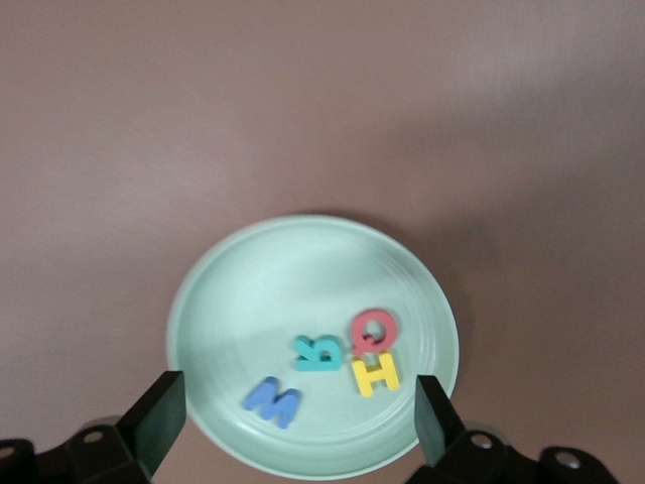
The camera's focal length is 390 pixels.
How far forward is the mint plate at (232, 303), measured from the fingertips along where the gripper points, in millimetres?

Approximately 121 millimetres

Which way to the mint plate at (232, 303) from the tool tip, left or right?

Left

